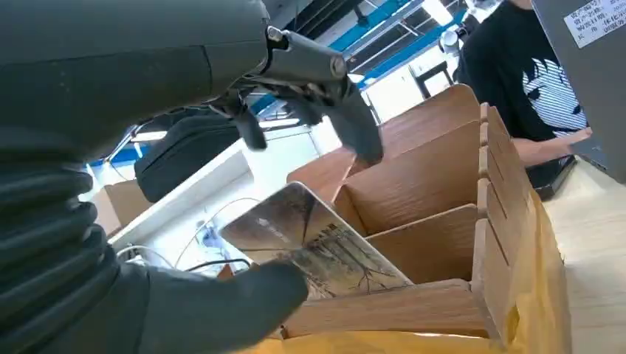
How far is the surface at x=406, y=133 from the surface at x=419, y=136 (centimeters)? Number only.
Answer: 1
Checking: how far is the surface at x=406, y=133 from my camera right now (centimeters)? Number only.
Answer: 24
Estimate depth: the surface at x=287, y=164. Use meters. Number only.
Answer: 0.61
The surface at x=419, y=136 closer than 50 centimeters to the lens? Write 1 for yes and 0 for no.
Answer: 1
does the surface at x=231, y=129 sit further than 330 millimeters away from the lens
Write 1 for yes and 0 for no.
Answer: 1
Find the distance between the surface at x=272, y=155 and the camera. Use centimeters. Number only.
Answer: 58
